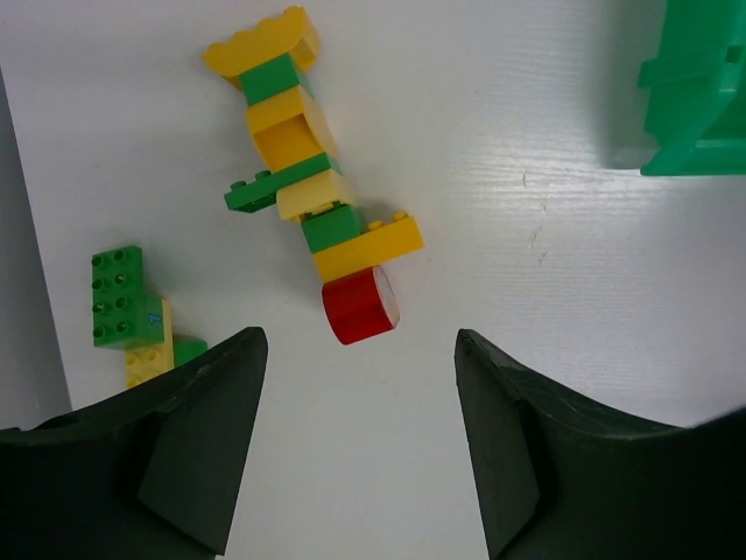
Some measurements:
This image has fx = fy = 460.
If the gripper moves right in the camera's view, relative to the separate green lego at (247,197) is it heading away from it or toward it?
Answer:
away from it
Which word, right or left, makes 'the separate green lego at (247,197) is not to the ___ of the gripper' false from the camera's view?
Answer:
left
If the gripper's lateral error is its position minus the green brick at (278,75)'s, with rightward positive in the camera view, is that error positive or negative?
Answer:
positive
